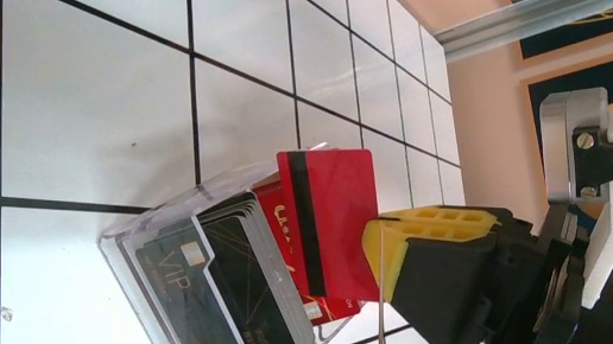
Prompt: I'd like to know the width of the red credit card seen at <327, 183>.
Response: 1.6 inches

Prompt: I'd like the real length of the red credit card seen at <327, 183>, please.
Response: 3.1 inches

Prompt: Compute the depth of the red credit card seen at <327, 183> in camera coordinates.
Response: 9.7 inches

